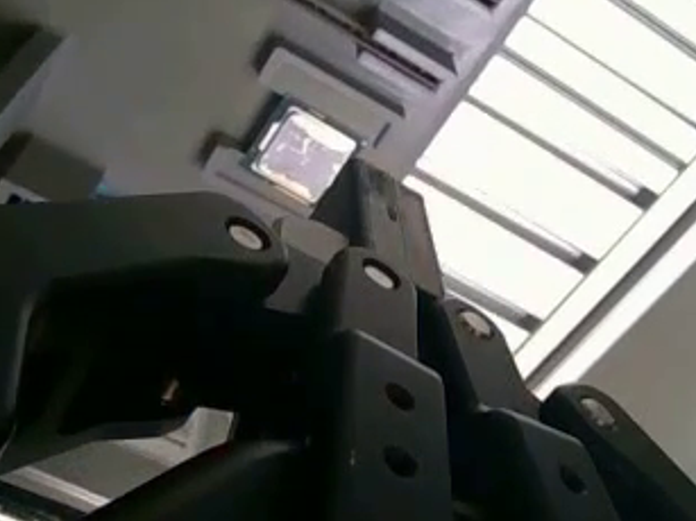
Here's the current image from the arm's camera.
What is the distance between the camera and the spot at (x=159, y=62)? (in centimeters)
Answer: 34
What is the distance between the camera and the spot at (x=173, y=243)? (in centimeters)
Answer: 10
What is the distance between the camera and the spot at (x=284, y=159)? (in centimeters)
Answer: 35
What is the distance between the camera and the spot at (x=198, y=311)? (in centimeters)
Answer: 10
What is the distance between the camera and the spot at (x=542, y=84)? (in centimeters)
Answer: 36
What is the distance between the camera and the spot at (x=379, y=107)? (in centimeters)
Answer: 34
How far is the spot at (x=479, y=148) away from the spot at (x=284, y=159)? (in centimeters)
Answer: 8
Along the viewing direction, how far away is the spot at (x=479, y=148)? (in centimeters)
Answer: 37
